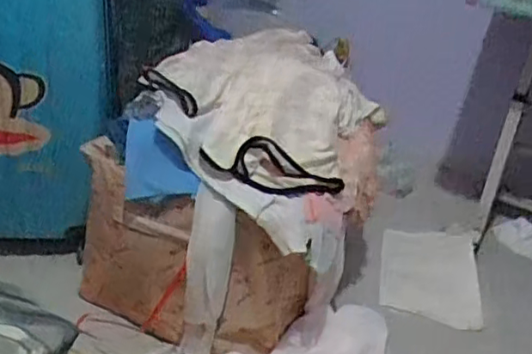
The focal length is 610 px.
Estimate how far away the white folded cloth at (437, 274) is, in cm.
133.7
